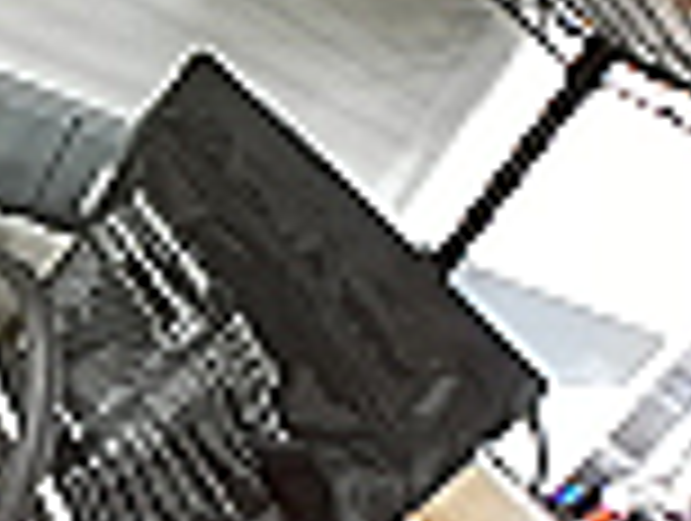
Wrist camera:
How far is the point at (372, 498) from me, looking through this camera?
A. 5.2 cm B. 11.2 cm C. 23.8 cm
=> C
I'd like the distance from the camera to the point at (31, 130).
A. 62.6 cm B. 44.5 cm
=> B
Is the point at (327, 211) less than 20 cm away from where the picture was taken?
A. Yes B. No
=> B
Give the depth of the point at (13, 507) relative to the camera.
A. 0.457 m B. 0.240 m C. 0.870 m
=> B
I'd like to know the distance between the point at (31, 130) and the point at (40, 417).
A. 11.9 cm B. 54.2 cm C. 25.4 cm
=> C
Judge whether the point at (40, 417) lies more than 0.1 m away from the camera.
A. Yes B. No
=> A
